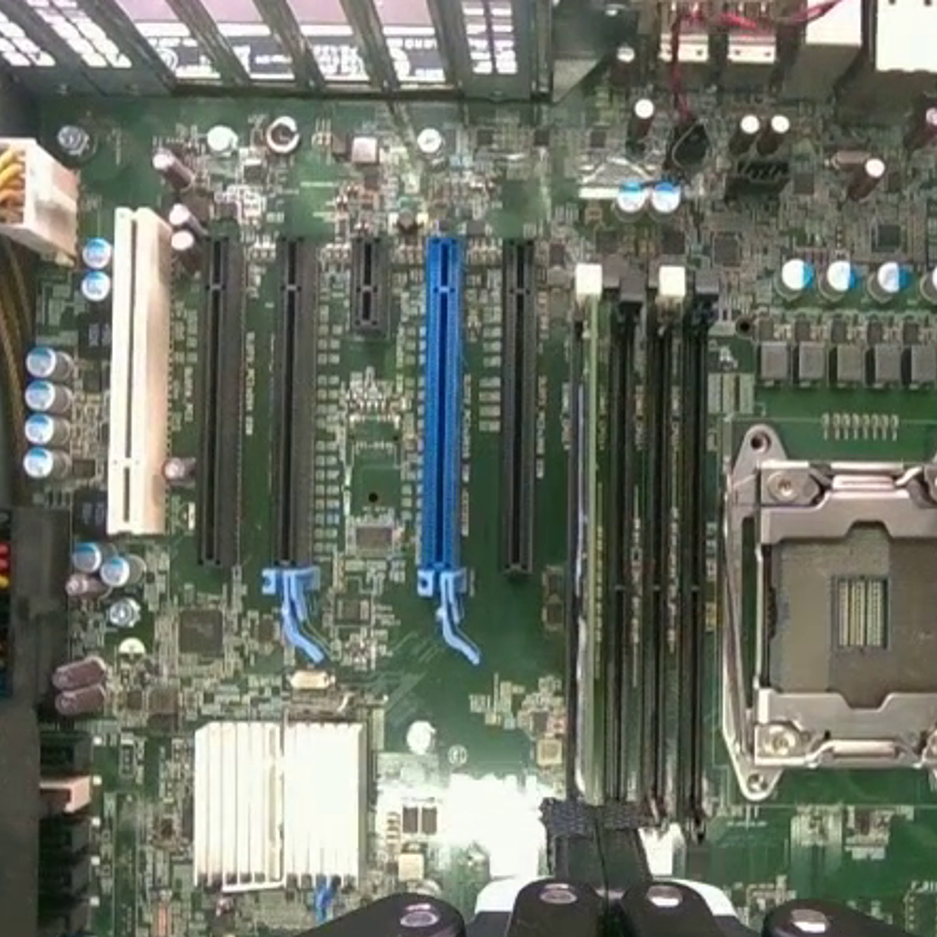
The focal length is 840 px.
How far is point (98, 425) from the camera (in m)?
0.233
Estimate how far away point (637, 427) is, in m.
0.234
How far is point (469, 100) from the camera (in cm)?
23.7
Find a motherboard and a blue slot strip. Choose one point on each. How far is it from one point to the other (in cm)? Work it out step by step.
Motherboard: pixel (673, 446), depth ≈ 23.4 cm
Blue slot strip: pixel (442, 581), depth ≈ 22.0 cm
Offset across the image ≈ 7.3 cm
Depth offset = 23.4 - 22.0 = 1.4 cm
Total distance = sqrt(offset across the image^2 + depth offset^2) = sqrt(7.3^2 + 1.4^2) = 7.4 cm
